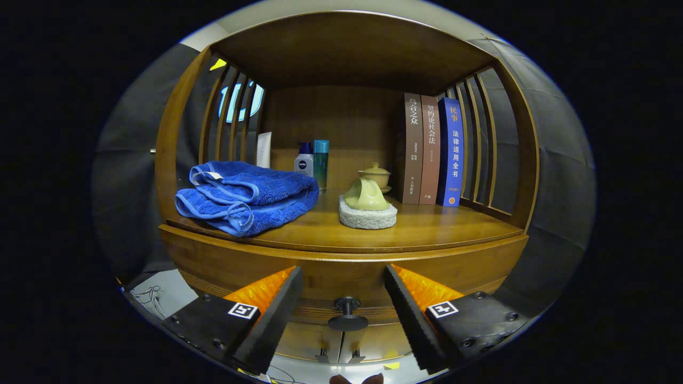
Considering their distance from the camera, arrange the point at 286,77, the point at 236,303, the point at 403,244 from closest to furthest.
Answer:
the point at 236,303, the point at 403,244, the point at 286,77

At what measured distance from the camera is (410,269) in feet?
0.442

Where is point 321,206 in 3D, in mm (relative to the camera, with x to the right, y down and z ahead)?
(-41, 14, 292)

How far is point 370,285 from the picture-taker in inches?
5.33

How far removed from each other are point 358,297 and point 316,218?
0.129 meters

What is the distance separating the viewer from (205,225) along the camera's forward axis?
0.160 meters

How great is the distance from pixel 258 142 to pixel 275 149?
76 millimetres

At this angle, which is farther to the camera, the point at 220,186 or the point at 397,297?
the point at 220,186

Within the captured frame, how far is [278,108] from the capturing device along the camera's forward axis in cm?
43.4

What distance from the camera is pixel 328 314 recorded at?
138 millimetres

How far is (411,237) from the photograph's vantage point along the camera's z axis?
0.174 meters

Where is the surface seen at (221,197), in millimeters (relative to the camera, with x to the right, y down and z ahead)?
(-145, -3, 168)

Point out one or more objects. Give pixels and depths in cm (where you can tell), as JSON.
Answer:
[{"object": "folded blue towel", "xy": [248, 194], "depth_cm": 17.7}, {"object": "countertop", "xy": [427, 229], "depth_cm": 19.6}, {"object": "small lidded cup", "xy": [375, 175], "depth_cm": 38.4}, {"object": "dark round knob", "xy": [347, 314]}, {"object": "white tube", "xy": [263, 149], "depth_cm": 38.7}, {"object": "yellow-green cup", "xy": [365, 194], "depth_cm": 21.4}]

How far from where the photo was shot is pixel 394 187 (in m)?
0.420

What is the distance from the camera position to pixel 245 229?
0.139 metres

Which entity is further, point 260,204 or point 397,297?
point 260,204

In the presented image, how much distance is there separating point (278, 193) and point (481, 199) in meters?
0.381

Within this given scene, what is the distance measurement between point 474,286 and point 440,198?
227 mm
